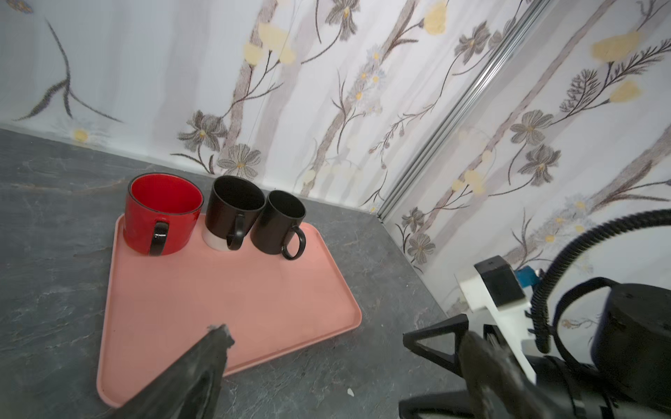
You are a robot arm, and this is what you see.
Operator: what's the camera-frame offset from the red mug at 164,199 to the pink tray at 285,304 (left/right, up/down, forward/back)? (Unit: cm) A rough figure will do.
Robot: 18 centimeters to the right, 17 centimeters down and 4 centimeters forward
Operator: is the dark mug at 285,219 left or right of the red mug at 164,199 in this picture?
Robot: right
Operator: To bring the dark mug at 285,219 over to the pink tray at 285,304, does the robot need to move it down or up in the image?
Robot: down
